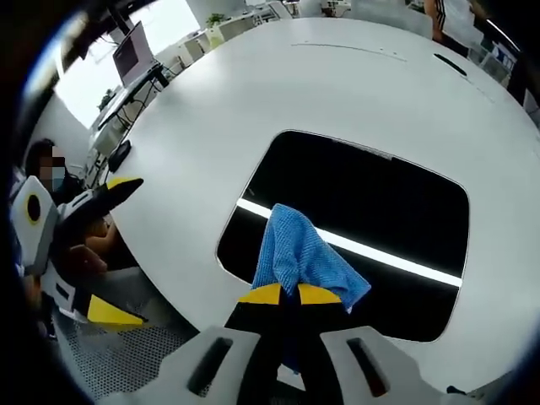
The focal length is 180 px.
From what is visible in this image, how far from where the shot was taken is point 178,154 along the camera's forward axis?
23.8cm

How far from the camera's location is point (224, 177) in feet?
0.634

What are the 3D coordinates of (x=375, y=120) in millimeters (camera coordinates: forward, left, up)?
(177, -115, 103)

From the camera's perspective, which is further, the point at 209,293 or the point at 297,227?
the point at 209,293

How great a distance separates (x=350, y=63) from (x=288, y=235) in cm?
35.0

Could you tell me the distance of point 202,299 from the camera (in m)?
0.145

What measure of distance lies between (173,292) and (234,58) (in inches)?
22.95

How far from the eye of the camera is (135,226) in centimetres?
20.8

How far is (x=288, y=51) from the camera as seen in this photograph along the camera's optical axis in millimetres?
320

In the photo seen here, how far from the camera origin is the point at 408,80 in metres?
0.200

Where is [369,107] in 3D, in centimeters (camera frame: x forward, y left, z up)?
(18.7, -11.8, 12.8)

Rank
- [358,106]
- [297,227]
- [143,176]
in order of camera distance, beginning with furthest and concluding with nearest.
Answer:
[143,176] > [358,106] > [297,227]

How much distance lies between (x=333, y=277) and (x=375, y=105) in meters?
0.220

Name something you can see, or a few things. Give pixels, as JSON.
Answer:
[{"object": "dark mirror", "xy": [371, 211]}]

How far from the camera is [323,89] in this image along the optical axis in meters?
0.220

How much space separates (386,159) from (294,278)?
0.468 ft

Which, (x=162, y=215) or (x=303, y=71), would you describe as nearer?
(x=162, y=215)

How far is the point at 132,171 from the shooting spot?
273 mm
